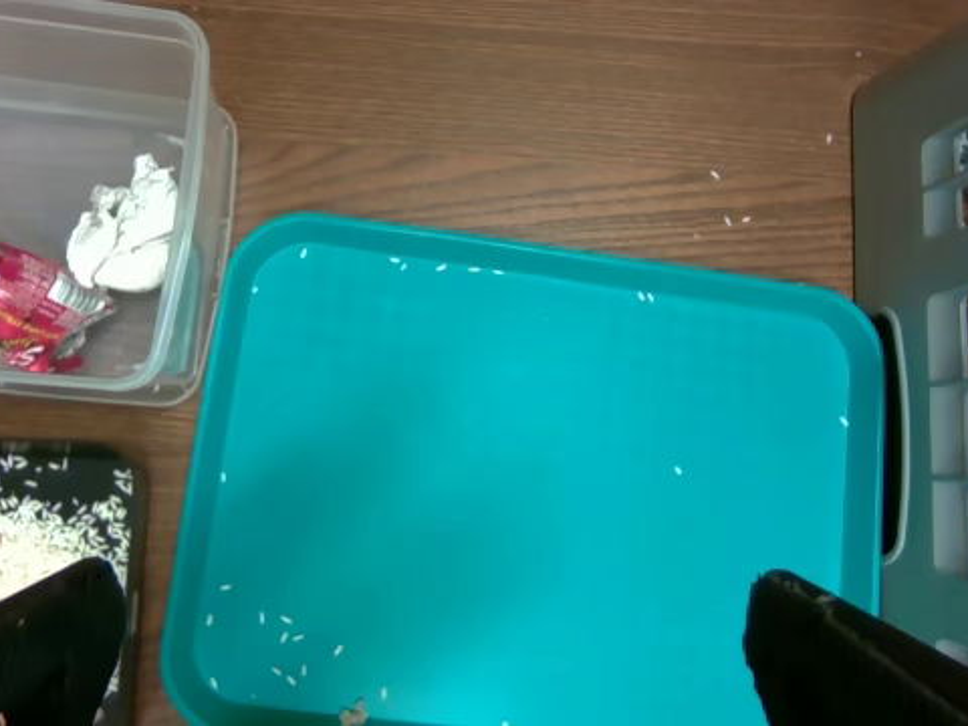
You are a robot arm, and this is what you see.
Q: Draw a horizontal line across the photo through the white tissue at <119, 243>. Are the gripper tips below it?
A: Yes.
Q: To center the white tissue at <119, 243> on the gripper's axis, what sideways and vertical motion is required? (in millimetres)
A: Move the gripper 174 millimetres to the left and 26 millimetres down.
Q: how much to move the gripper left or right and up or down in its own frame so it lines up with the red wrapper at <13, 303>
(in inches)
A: The in-plane displacement from the gripper axis to the red wrapper at <13, 303> amounts to 9.6 inches to the left and 2.4 inches down.
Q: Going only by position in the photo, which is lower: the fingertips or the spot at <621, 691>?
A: In the photo, the spot at <621, 691> appears lower than the fingertips.
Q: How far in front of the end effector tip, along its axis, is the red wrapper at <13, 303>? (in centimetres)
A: Still 28.0 centimetres.
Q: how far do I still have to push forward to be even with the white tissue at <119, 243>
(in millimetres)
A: Still 280 millimetres.
